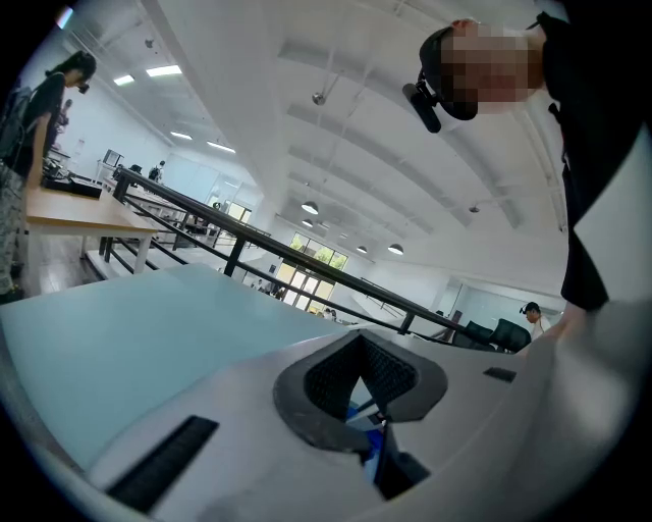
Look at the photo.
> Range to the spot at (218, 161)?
About 4.068m.
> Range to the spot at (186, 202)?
About 0.802m.
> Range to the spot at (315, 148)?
About 3.516m.
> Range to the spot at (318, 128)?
About 2.837m.
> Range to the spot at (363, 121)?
About 2.343m.
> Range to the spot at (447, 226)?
About 3.993m.
